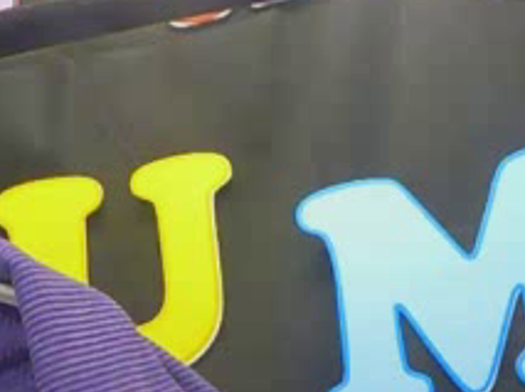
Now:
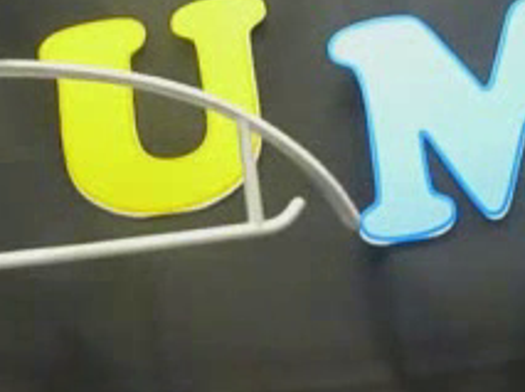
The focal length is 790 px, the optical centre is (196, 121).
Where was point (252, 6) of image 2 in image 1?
[217, 166]
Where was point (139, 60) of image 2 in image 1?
[94, 222]
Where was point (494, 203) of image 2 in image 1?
[476, 380]
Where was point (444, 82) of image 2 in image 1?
[423, 250]
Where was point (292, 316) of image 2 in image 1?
out of view
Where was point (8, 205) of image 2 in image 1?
out of view
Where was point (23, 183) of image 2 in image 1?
out of view
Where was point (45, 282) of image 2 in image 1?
out of view
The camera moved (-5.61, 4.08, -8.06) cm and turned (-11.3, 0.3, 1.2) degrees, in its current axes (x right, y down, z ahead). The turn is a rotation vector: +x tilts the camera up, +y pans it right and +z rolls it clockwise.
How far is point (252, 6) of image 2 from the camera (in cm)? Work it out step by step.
Same point in image 1: (217, 166)
Lens distortion: too large to triangulate
Depth ≈ 105.8 cm
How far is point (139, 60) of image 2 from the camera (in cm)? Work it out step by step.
Same point in image 1: (94, 222)
Lens distortion: too large to triangulate
Depth ≈ 107.7 cm
